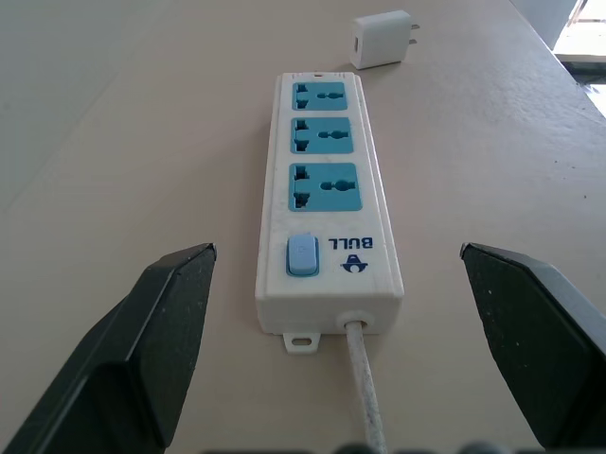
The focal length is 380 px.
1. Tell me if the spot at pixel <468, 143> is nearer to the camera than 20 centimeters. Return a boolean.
False
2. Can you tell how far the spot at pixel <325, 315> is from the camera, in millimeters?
145 millimeters
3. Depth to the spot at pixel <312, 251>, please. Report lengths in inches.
5.7 inches
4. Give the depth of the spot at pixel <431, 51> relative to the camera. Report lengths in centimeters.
33.2 centimeters
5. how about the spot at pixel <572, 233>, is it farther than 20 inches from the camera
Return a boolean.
False
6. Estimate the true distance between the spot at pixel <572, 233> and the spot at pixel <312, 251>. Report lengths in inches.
5.9 inches
